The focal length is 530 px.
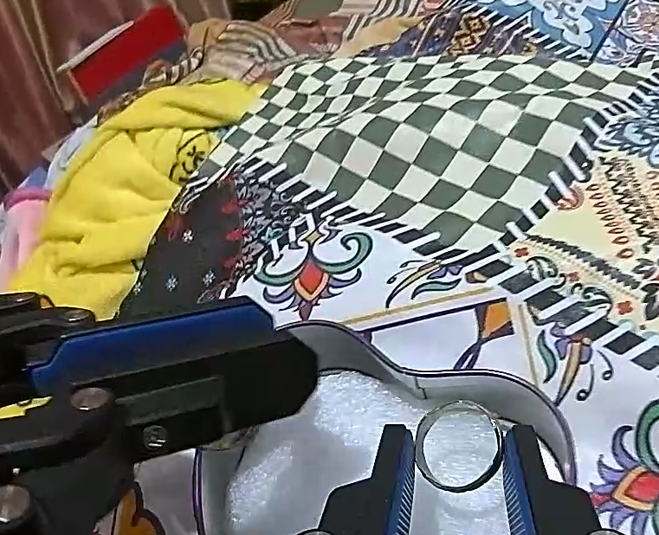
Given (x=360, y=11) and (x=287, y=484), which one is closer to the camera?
(x=287, y=484)

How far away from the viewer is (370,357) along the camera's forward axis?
5.89 inches

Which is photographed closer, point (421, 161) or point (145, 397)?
point (145, 397)

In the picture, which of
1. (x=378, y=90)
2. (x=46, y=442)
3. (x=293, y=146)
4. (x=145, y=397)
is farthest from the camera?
(x=378, y=90)

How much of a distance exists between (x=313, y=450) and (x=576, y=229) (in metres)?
0.12

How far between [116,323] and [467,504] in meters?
0.09

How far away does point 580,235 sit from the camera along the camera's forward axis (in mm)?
169

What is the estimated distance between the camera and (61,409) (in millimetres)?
78

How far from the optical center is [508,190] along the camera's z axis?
20.0 cm

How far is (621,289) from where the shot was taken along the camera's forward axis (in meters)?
0.15

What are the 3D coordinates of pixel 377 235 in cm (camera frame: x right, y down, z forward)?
(1.9, -1.2, 20.6)

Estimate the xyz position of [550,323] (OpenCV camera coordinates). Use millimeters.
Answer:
(70, 17, 159)

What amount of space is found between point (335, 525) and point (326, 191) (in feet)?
0.57

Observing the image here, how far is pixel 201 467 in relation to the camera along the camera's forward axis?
0.14 meters

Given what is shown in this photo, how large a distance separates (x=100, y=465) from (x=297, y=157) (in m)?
0.19

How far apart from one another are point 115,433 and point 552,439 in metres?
0.10

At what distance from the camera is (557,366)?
0.497ft

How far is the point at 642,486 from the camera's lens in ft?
0.41

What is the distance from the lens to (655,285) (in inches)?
5.71

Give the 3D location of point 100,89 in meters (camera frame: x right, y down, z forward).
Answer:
(-0.513, -0.385, 1.049)

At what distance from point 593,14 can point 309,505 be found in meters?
0.47

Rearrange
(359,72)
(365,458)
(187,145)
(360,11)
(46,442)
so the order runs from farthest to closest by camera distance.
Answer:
(360,11)
(187,145)
(359,72)
(365,458)
(46,442)
